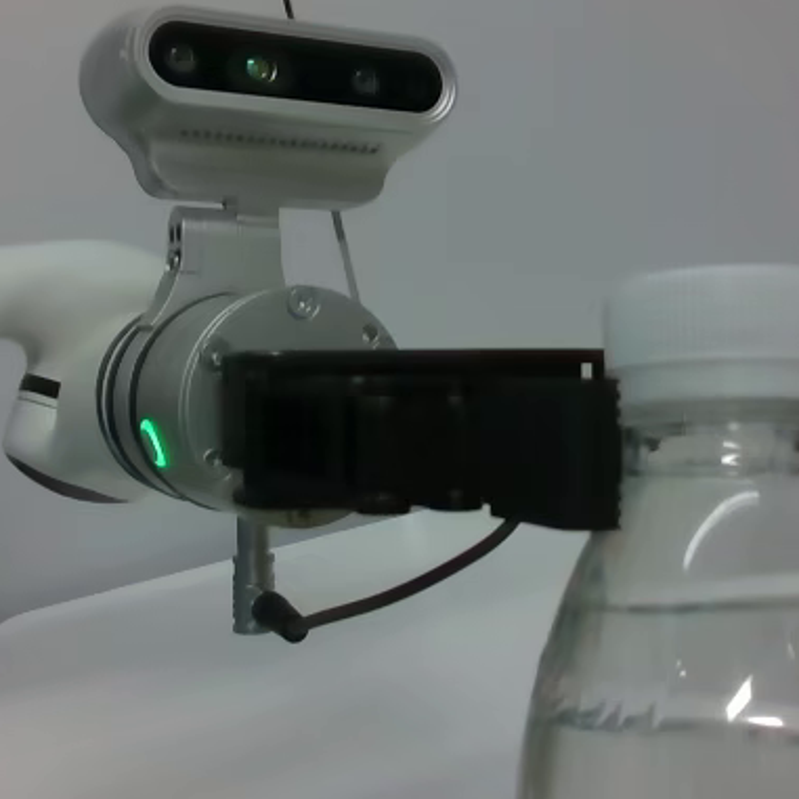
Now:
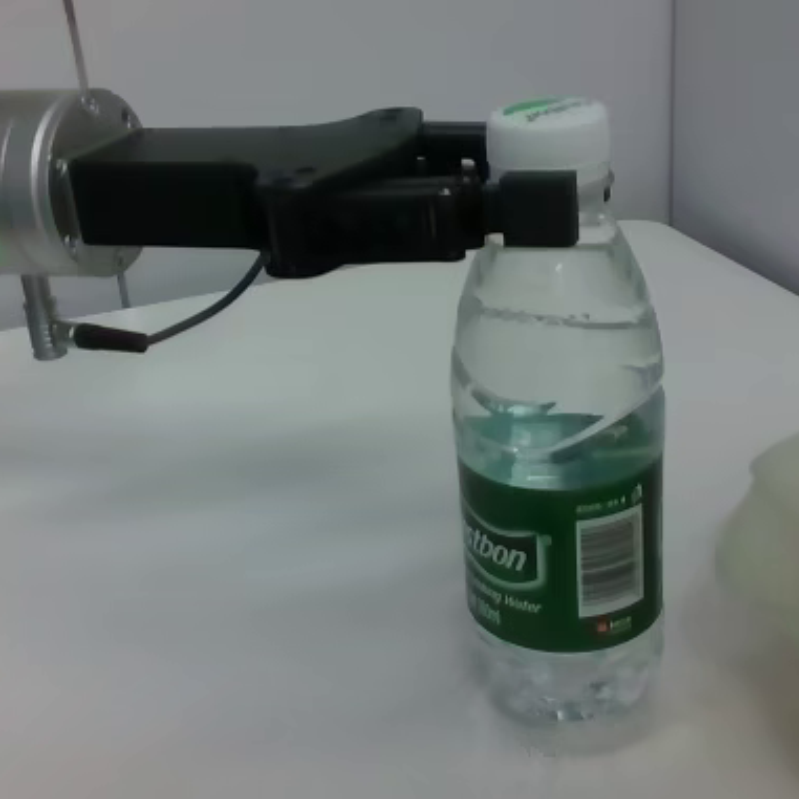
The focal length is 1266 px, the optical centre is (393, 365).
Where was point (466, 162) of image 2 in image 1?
moved
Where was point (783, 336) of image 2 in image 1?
out of view
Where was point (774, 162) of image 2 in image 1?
out of view
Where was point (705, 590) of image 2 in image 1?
out of view
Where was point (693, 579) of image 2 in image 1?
out of view
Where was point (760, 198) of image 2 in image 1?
out of view
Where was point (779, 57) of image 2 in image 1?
out of view
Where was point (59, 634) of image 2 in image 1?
out of view
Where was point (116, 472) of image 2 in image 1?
[421, 721]
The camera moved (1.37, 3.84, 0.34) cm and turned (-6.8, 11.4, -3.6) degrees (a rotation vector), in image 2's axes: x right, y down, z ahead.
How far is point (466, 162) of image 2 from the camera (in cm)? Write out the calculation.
Same point in image 1: it moved, so can't triangulate
Depth by eye ≈ 35.3 cm
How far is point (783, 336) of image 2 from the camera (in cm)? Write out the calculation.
Same point in image 1: out of view, so can't triangulate
Depth by eye ≈ 62.5 cm
